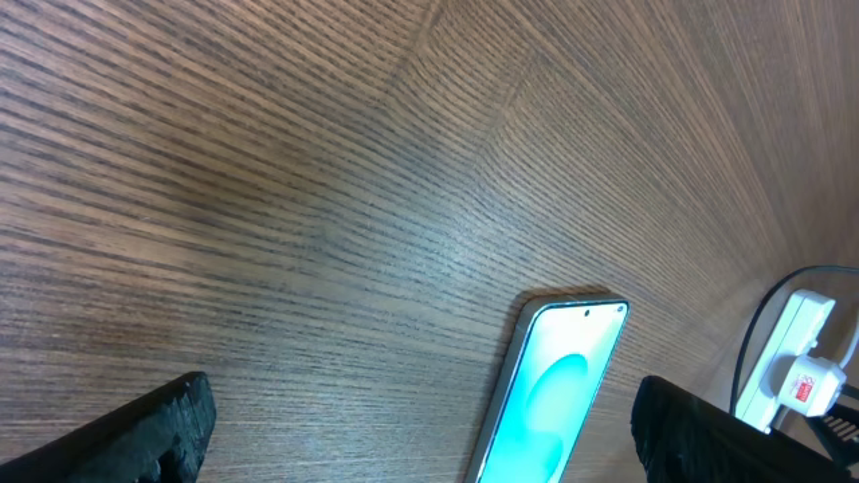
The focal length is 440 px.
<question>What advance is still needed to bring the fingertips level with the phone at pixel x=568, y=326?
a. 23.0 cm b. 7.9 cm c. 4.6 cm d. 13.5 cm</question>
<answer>b</answer>
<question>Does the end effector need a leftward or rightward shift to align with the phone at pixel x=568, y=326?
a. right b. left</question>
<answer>a</answer>
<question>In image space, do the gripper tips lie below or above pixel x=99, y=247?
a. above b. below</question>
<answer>b</answer>
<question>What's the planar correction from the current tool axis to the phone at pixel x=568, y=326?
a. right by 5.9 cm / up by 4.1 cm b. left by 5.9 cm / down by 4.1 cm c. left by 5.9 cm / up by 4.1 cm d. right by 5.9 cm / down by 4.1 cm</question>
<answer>d</answer>
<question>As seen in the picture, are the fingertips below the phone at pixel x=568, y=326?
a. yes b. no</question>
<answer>a</answer>
